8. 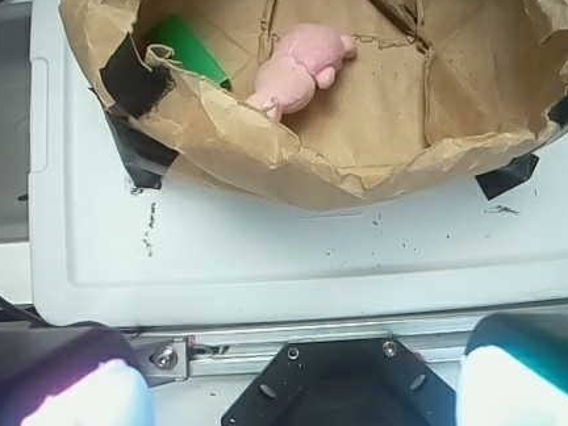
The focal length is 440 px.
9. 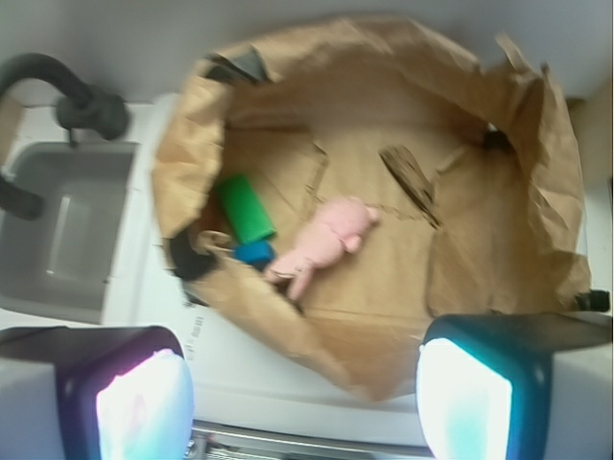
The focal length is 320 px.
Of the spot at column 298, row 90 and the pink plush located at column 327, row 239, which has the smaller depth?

The pink plush located at column 327, row 239.

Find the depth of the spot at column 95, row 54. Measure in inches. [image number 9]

10.6 inches.

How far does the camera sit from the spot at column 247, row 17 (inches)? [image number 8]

11.6 inches.

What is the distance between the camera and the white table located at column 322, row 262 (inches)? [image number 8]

11.3 inches.

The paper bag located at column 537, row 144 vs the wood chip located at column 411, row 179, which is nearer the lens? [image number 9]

The paper bag.

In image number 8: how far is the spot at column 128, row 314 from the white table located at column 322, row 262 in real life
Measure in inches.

5.3 inches.

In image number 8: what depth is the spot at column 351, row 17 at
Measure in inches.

11.6 inches.

